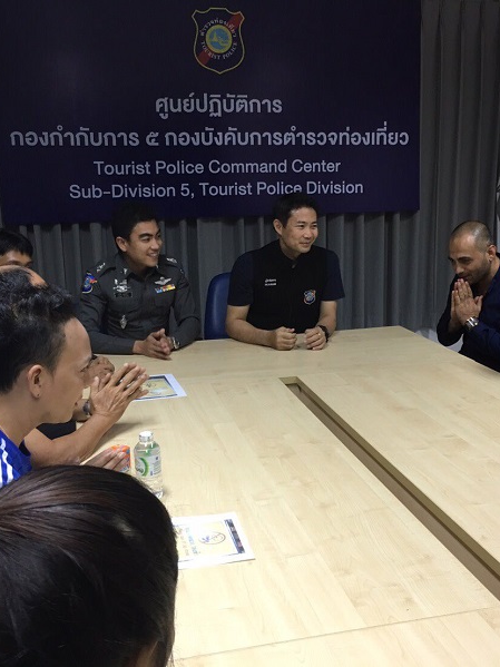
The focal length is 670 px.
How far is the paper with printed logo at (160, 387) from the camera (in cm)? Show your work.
Edge pixels: (140, 397), (186, 393)
Physical size ≈ 15.9 cm
Size in pixels = √((186 - 140)² + (397 - 393)²) = 46 px
Depth = focal length × physical size / size in pixels = 670 × 15.9 / 46 = 231.6 cm
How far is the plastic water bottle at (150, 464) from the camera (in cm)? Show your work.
Edge pixels: (149, 430), (153, 493)
Physical size ≈ 14.8 cm
Size in pixels = √((153 - 149)² + (493 - 430)²) = 63 px
Depth = focal length × physical size / size in pixels = 670 × 14.8 / 63 = 157.4 cm
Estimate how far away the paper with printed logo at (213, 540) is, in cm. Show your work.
Edge pixels: (177, 546), (246, 538)
Physical size ≈ 14.1 cm
Size in pixels = √((246 - 177)² + (546 - 538)²) = 69 px
Depth = focal length × physical size / size in pixels = 670 × 14.1 / 69 = 136.9 cm
